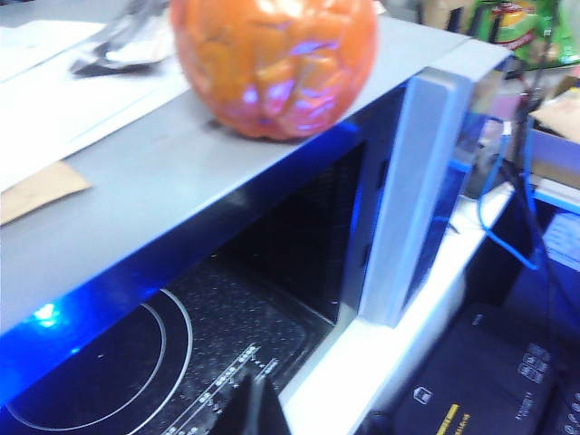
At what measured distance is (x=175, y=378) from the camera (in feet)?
1.040

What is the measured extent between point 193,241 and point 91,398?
0.763 ft

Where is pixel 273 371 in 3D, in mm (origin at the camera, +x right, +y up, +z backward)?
(-19, -120, -325)

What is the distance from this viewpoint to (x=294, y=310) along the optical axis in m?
0.366

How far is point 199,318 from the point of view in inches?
14.17

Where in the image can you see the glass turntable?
(101,363)

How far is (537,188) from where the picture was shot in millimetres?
608

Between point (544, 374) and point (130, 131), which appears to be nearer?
point (130, 131)

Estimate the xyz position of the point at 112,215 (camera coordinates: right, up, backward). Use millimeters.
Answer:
(-58, 1, -130)

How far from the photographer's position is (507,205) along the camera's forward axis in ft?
2.052

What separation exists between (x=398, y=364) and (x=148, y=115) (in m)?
0.314

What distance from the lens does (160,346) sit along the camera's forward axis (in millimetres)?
338

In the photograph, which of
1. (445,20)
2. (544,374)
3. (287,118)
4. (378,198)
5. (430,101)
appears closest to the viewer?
(287,118)

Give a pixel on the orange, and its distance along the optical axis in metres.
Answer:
(274, 62), 0.129 metres

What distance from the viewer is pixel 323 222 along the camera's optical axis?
29.8 centimetres

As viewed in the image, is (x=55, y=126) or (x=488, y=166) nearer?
(x=55, y=126)

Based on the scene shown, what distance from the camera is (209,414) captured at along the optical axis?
297 mm

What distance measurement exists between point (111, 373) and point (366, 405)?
203 mm

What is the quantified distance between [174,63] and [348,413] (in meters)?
0.286
